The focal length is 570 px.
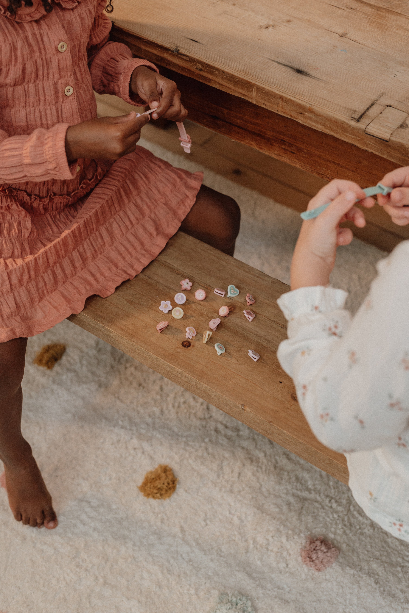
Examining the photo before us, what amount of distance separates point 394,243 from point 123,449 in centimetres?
94

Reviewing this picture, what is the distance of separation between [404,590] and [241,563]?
12.2 inches

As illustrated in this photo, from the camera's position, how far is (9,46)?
887 mm

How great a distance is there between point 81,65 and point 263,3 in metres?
0.42

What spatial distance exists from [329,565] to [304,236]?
72 cm

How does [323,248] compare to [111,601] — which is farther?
[111,601]

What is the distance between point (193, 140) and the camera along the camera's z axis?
1845 mm

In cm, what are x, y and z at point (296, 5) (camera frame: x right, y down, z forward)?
(19, -61, 115)

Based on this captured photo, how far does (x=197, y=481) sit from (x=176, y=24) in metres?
0.95

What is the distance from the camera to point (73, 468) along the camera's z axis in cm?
124

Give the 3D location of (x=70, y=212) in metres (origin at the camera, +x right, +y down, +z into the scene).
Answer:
(-0.25, -0.18, 1.07)

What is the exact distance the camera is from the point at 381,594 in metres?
1.07

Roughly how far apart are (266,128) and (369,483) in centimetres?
82

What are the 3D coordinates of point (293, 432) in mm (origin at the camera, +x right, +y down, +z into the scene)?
(138, 195, 876)

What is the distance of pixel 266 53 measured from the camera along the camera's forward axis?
107 cm

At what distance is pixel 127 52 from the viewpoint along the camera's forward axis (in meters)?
1.12

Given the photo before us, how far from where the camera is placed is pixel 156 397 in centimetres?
134

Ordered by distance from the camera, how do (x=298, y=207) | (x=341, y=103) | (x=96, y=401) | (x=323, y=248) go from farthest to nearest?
(x=298, y=207) → (x=96, y=401) → (x=341, y=103) → (x=323, y=248)

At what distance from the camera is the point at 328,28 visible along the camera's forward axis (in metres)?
1.11

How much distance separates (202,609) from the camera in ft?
3.47

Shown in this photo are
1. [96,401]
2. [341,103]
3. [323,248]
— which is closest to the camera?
[323,248]

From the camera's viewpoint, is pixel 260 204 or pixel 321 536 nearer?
pixel 321 536
